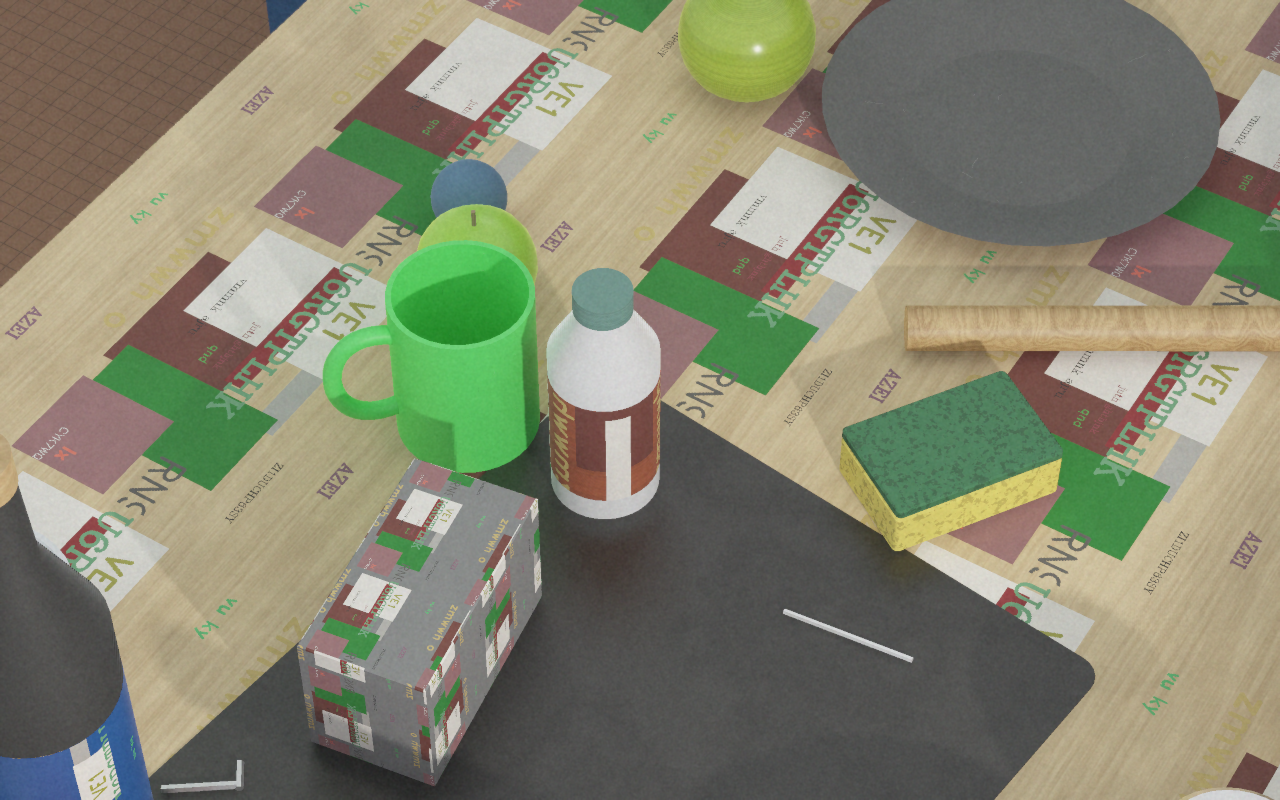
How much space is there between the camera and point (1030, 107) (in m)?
1.682

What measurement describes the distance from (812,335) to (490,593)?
0.291 meters

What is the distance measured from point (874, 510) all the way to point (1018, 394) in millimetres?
99

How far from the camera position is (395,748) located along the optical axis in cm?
136.4

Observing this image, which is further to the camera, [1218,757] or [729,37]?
[729,37]

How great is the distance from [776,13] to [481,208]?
220 mm

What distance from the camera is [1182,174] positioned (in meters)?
1.626

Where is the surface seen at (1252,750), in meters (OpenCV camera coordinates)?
(0.295, 0.169, 1.390)

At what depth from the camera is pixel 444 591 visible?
135.4 cm

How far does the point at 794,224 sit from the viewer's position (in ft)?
5.331

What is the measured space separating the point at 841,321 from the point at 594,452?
20.0 centimetres

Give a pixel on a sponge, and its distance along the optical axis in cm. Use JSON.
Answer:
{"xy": [950, 460], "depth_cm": 146.6}

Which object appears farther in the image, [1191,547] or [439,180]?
[439,180]

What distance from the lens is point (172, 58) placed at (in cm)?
307.7

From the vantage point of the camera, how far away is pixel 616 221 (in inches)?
64.04

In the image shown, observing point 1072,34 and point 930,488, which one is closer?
point 930,488

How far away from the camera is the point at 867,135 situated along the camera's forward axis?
5.426 ft

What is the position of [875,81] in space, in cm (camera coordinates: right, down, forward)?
(13.8, -18.6, 168.6)
